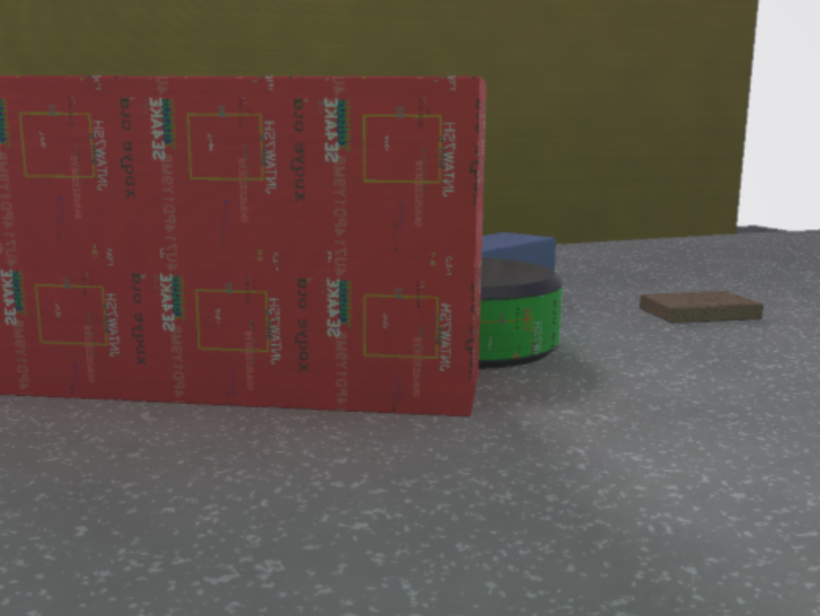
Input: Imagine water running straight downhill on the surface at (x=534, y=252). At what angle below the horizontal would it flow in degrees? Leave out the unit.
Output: 89
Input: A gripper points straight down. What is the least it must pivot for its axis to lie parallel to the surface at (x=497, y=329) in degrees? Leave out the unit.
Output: 0
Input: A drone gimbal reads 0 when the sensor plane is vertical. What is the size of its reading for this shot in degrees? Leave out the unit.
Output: 12
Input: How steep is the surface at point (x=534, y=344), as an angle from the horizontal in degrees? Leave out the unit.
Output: 90
